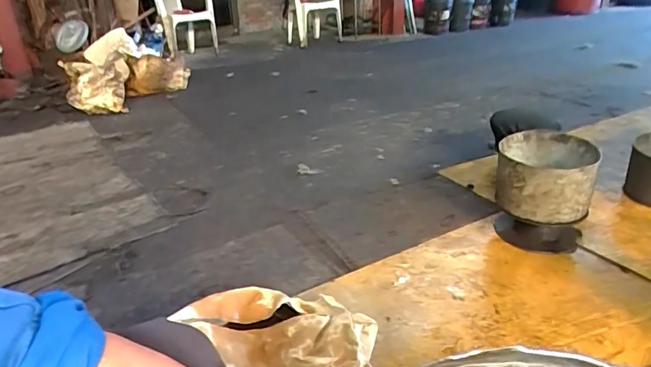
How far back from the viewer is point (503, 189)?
1362mm

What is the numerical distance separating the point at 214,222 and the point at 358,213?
0.507 m

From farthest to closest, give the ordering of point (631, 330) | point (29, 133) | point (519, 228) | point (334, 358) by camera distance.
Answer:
point (29, 133)
point (519, 228)
point (631, 330)
point (334, 358)

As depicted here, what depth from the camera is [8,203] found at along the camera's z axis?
5.366 ft

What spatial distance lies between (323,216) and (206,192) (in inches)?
18.08

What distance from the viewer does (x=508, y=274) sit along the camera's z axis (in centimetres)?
128.6

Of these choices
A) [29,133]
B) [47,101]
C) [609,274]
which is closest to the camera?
[609,274]

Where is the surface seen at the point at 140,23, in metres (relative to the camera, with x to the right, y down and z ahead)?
(-0.987, -0.852, 2.424)

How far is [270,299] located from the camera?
1094mm

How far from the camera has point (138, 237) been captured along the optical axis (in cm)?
146.9

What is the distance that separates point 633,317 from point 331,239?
821mm

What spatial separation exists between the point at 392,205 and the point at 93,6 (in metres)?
2.014

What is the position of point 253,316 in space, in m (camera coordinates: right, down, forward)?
(-0.170, 0.314, 1.076)

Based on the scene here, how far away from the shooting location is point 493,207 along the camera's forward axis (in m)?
1.552

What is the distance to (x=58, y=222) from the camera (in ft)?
5.058

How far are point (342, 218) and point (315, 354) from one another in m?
0.690

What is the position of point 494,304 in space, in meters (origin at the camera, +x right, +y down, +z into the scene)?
(0.440, 0.316, 1.189)

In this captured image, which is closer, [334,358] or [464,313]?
[334,358]

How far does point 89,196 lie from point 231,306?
920mm

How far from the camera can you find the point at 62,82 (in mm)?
2483

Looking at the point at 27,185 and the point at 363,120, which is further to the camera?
the point at 363,120

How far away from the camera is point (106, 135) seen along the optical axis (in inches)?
80.75

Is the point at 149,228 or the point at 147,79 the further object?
the point at 147,79
